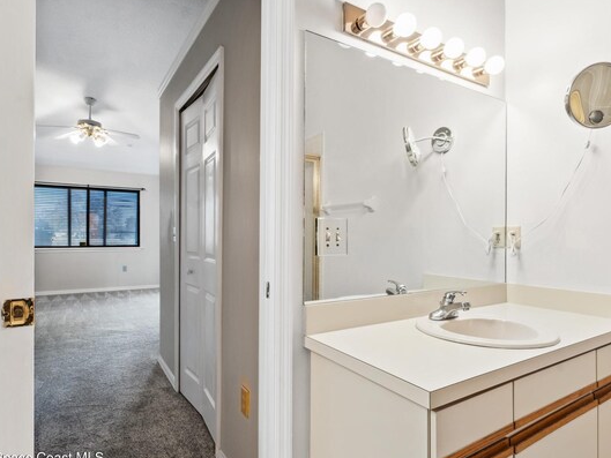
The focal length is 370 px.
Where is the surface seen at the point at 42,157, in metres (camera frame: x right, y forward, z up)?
(-4.09, 5.91, 1.11)

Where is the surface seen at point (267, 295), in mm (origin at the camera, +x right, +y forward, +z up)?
(-131, 1283, -232)

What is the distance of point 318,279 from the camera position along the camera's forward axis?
1.29 m

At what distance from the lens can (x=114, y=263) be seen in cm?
713

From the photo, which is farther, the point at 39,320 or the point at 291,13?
the point at 39,320

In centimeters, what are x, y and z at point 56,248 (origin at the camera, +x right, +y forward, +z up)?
(-430, 653, -34)

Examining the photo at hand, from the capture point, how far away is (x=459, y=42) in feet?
5.28

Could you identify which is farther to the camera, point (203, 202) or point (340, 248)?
point (203, 202)

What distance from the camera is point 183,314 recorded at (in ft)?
8.82

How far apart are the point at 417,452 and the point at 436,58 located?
5.08 feet

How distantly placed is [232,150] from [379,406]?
4.21 feet

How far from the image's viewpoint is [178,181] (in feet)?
9.16

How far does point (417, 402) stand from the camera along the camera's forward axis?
0.81 m

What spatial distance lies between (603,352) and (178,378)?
8.05 ft

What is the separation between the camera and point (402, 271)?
1529 mm

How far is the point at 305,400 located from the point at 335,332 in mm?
255

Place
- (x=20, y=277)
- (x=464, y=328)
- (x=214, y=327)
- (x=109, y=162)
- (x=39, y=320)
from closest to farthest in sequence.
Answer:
(x=20, y=277) < (x=464, y=328) < (x=214, y=327) < (x=39, y=320) < (x=109, y=162)

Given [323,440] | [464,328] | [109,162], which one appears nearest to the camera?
[323,440]

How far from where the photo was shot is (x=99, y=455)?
1868mm

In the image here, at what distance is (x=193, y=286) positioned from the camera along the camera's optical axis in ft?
8.22

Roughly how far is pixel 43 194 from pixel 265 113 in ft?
21.7

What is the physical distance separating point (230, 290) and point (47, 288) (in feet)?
20.6

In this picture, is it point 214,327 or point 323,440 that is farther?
point 214,327
